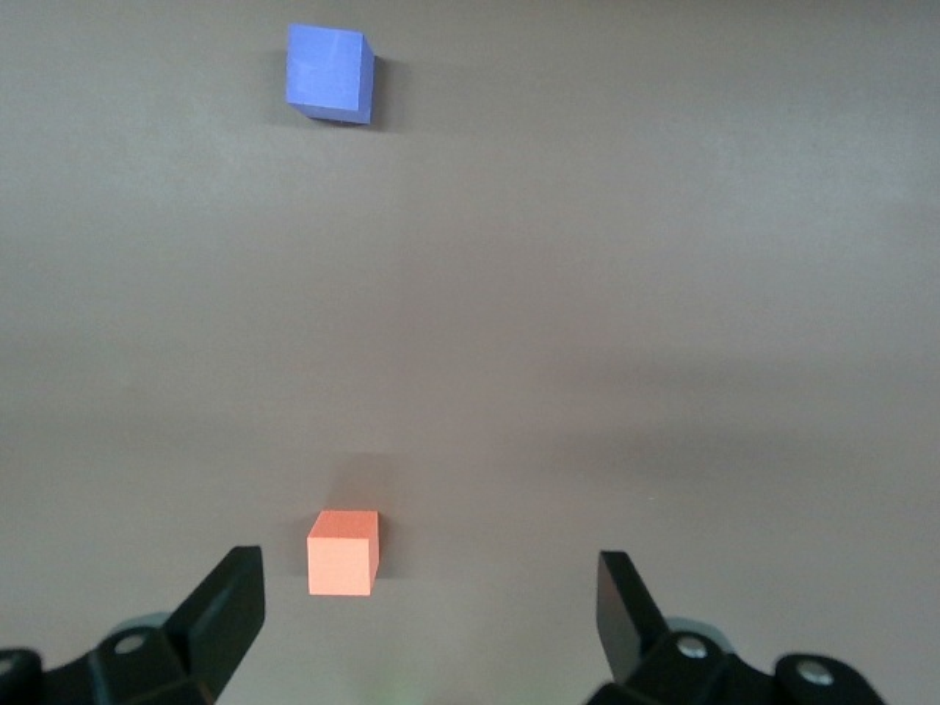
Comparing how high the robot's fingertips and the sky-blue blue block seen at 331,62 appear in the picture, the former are lower.
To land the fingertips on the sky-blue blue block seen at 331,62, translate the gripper 10 cm left, 26 cm up and 33 cm forward.
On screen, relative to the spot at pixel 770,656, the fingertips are higher.
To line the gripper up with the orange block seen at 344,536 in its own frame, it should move 11 cm left and 16 cm down.
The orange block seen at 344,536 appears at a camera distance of 56 cm.
